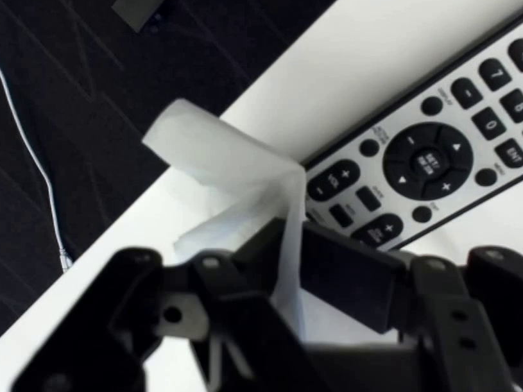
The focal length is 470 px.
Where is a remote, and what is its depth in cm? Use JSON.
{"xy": [466, 119], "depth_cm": 16.7}
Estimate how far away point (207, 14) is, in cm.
93.2
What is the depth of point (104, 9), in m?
0.977
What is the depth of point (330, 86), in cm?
18.8
